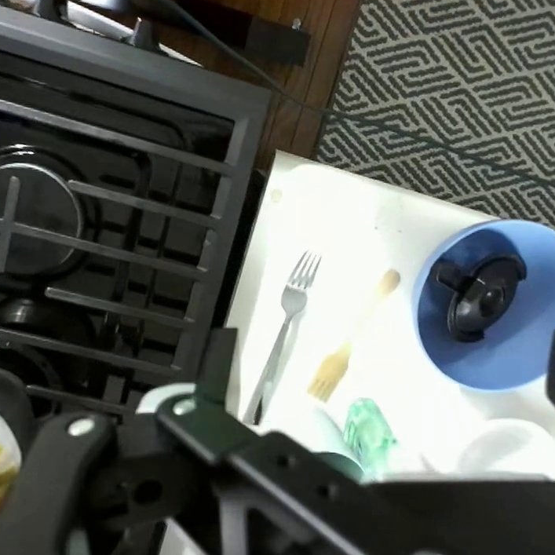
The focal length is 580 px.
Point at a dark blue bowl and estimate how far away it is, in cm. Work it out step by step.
Position in the image: (501, 362)
Endpoints: (442, 372), (553, 230)
Size in pixels = √((553 - 442)² + (372 - 230)²) = 180 px
Real size ≈ 18.0 cm
Depth = focal length × real size / size in pixels = 580 × 18.0 / 180 = 58.0 cm
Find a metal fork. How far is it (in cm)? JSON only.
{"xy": [302, 275], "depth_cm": 59.2}
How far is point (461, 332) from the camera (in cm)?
60.7
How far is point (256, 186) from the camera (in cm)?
56.5
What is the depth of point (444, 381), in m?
0.626
